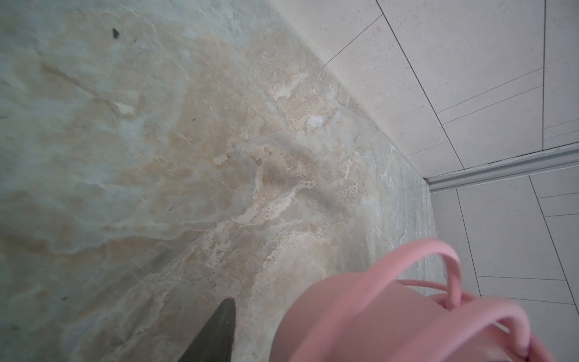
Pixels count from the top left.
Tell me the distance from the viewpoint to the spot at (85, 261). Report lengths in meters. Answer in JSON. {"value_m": 0.083}
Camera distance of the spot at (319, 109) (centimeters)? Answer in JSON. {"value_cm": 23.2}
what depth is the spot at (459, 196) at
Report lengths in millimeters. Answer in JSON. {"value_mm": 517}
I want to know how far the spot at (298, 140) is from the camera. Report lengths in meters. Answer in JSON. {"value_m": 0.195}
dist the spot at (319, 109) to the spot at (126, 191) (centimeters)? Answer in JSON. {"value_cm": 20.0}
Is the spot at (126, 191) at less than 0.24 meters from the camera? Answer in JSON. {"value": true}
